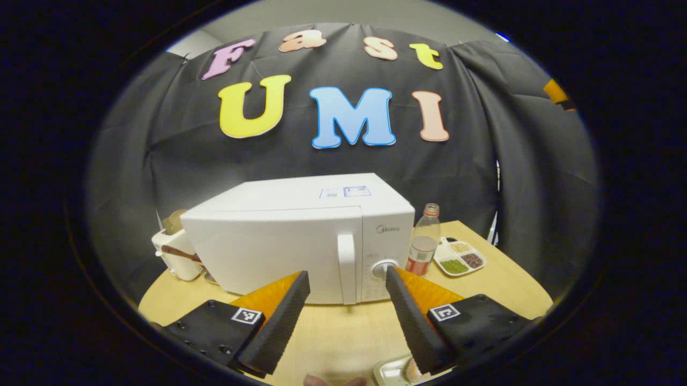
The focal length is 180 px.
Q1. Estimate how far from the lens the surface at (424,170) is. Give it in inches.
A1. Measured from the camera, the surface at (424,170) is 29.6 in away.

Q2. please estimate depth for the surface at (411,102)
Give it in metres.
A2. Relative to the camera, the surface at (411,102) sits at a depth of 0.669 m.

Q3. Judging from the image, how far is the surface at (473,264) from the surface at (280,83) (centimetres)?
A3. The distance of the surface at (473,264) from the surface at (280,83) is about 103.5 cm.

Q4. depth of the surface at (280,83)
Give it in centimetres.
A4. The camera is separated from the surface at (280,83) by 54.8 cm.

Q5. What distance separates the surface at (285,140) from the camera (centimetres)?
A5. Relative to the camera, the surface at (285,140) sits at a depth of 64.4 cm.

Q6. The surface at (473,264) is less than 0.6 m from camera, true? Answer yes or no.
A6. yes

